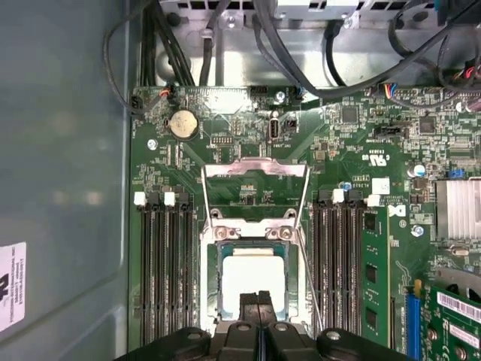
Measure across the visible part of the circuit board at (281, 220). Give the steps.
True size ≈ 22.6 cm
Endpoints: (129, 217), (437, 225)
Apparent size = √((437 - 129)² + (225 - 217)²) = 308 px
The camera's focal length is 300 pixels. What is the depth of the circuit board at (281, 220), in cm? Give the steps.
Distance = focal length · true size / apparent size = 300 · 22.6 / 308 = 22.0 cm
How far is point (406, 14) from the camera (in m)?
0.234
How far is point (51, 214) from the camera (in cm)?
13.2
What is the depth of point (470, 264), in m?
0.216
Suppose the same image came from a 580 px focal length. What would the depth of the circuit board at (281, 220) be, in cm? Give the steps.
Distance = focal length · true size / apparent size = 580 · 22.6 / 308 = 42.6 cm
